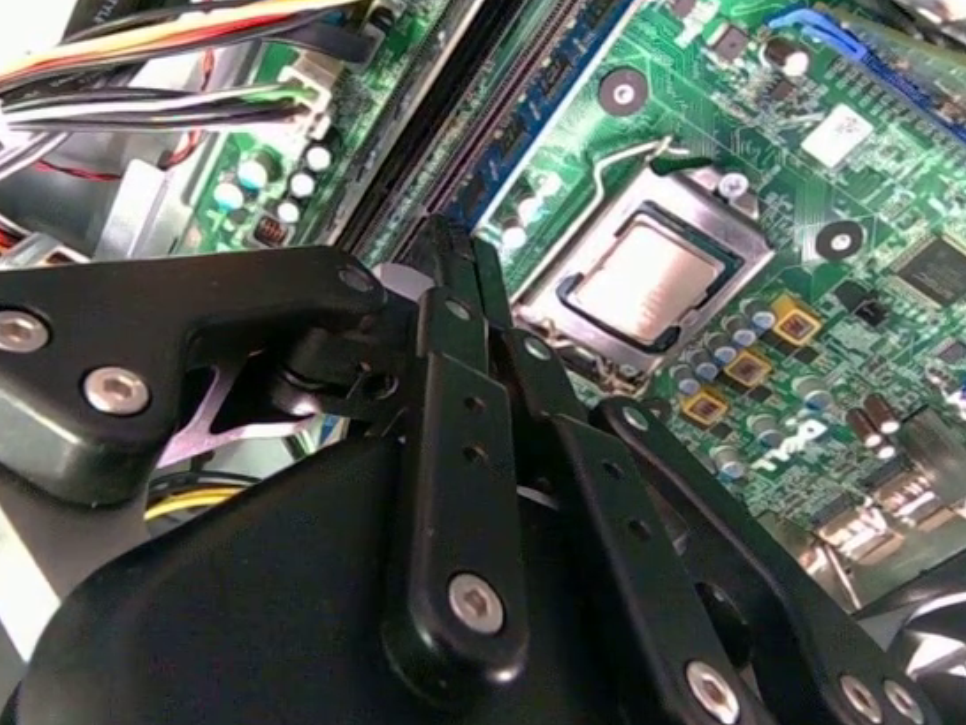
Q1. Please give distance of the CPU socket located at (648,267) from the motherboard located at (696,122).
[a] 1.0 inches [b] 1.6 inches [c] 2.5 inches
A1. b

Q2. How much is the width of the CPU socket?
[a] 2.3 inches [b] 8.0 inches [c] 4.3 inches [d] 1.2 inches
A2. a

